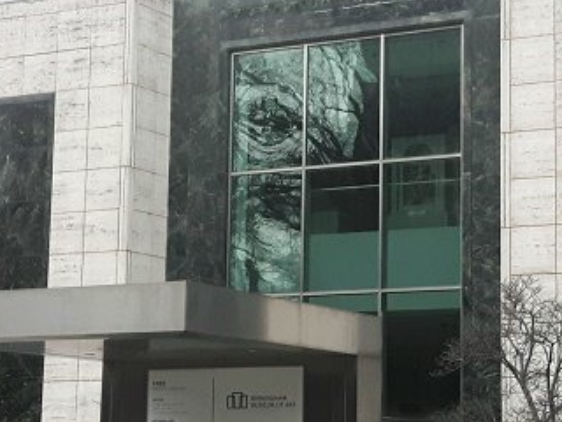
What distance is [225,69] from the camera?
33.8 meters

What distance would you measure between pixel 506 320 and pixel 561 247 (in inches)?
119

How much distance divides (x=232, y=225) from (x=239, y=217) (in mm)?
245

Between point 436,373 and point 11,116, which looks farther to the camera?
point 11,116

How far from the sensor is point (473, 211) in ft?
99.0

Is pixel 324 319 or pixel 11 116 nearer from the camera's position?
pixel 324 319

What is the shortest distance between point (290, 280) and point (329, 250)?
3.44 ft

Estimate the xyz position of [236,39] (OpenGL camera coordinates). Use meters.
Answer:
(-0.95, 3.63, -33.64)

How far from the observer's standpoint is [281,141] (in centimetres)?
3285

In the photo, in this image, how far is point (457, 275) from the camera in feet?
100.0

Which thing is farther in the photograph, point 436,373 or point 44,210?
point 44,210

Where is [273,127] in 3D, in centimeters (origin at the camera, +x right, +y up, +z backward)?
(-16, 174, -3307)

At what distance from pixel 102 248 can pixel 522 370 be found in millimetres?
10877

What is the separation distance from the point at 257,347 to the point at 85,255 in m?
7.89

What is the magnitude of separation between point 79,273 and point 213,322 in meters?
9.65

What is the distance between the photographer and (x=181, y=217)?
3360 cm

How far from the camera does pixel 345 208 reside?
31.8 m

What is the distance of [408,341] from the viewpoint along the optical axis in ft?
101

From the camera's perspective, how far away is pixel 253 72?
3360 centimetres

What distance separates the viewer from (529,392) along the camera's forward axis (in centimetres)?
2530

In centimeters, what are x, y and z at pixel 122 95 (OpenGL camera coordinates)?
(-334, 242, -3340)
